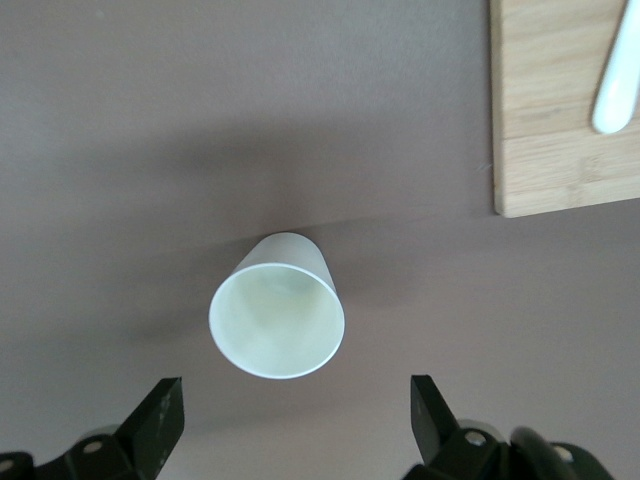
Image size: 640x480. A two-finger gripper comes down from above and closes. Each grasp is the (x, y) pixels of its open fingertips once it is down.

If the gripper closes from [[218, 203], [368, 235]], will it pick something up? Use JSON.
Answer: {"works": false, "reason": "slips"}

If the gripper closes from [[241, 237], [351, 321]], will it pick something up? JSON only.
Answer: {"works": true}

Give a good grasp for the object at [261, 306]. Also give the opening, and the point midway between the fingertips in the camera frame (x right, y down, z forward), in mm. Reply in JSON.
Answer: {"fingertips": [[210, 286], [349, 309]], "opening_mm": 90, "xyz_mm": [-27, 36, 248]}

